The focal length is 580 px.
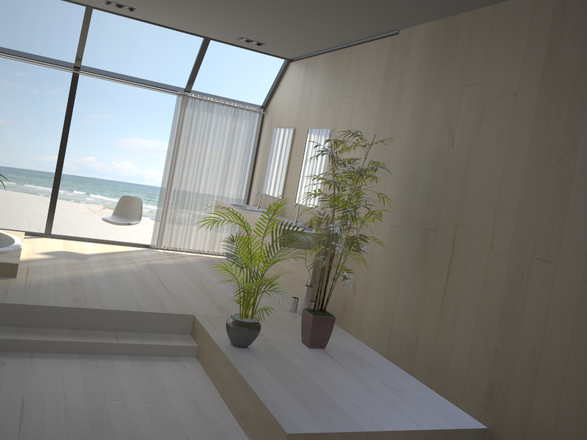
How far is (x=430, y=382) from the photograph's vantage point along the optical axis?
4.17 meters

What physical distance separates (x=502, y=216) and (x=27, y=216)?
15586 millimetres

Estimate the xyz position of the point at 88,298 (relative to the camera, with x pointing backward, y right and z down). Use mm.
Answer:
(-4908, -1700, 642)

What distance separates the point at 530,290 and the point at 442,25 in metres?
2.26

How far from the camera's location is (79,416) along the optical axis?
344cm

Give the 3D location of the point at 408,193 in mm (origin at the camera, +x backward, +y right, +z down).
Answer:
(-4684, 931, -218)

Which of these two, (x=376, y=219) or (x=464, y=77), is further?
(x=376, y=219)

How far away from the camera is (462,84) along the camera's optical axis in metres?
4.21

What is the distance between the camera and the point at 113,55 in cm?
1674

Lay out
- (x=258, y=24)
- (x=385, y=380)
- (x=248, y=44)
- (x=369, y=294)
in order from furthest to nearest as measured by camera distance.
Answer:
(x=248, y=44)
(x=258, y=24)
(x=369, y=294)
(x=385, y=380)

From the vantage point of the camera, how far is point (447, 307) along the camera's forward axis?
409 centimetres

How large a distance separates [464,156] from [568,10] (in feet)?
3.84

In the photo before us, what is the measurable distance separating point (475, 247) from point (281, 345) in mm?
1657

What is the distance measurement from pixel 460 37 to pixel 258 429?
3098mm

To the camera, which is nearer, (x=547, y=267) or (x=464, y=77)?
(x=547, y=267)

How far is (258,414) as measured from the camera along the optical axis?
3449 millimetres

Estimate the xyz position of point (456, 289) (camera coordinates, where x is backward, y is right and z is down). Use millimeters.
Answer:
(-4029, 1127, 478)

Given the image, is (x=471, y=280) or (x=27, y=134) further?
(x=27, y=134)

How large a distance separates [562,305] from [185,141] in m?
5.48

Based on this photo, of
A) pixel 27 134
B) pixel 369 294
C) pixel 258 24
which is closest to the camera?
pixel 369 294

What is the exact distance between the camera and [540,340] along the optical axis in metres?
3.34

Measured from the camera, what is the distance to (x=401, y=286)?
4.62 meters

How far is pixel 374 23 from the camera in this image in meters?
5.02
